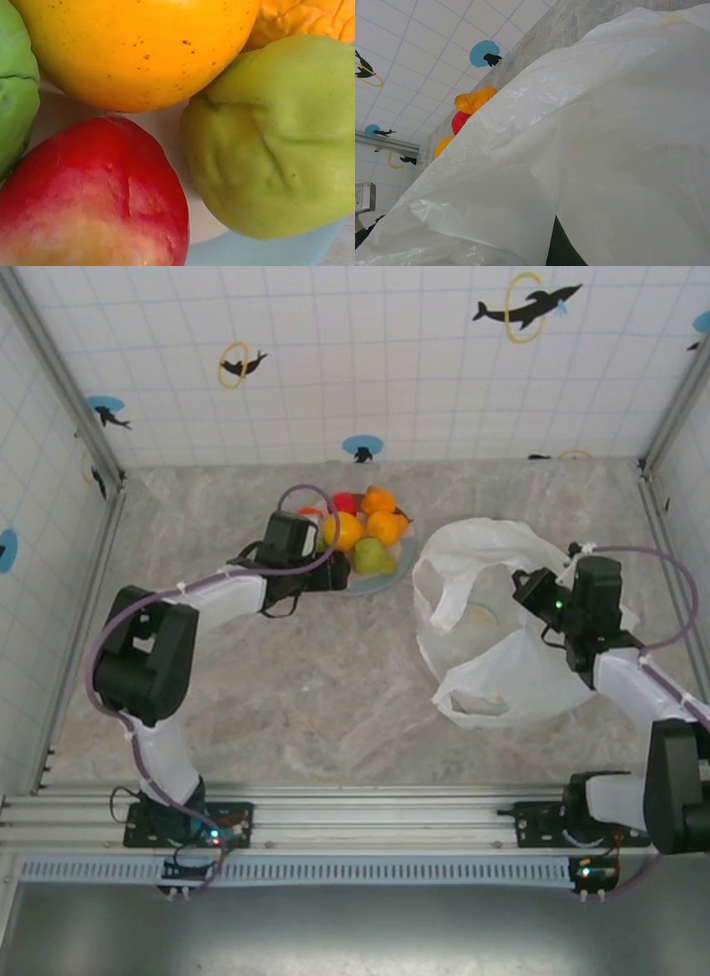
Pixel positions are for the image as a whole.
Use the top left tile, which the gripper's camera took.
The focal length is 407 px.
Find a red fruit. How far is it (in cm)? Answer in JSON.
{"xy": [92, 219], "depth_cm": 10.3}
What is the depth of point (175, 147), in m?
0.172
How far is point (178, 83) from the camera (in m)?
0.123
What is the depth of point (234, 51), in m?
0.126
